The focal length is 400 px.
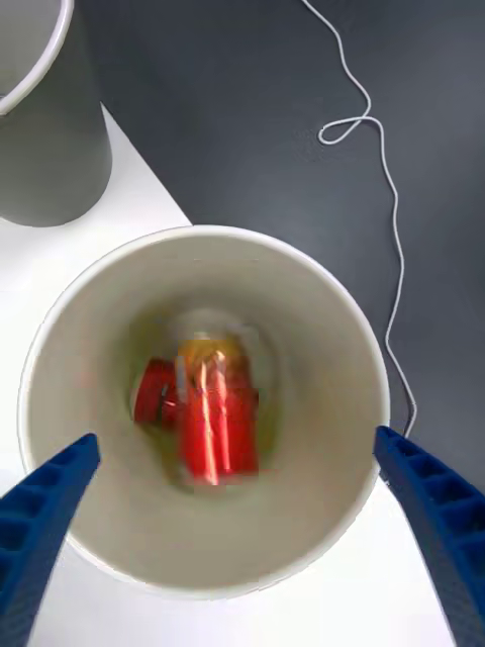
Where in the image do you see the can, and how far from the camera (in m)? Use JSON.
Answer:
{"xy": [208, 414], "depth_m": 0.311}

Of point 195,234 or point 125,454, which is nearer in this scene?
point 195,234

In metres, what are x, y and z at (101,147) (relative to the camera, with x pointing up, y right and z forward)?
(0.175, -0.133, 0.383)

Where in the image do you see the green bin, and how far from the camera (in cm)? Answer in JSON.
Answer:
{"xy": [338, 303], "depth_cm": 23.6}

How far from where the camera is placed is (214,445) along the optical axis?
30.6cm

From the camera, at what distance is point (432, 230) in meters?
1.208

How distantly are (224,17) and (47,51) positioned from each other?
1.248 metres

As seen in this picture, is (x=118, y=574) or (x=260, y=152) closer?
(x=118, y=574)

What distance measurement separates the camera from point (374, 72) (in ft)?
3.946

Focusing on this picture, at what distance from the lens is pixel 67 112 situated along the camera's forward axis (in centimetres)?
27.9

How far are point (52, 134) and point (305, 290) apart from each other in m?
0.212

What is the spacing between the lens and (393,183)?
3.950 ft

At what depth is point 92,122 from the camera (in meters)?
0.330

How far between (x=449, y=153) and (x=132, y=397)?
1261 millimetres

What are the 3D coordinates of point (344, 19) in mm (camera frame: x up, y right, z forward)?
(944, 325, 1204)

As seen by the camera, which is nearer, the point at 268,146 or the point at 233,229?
the point at 233,229

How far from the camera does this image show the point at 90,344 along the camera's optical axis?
282 millimetres

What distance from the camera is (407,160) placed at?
3.951ft

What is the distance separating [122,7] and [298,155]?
678mm
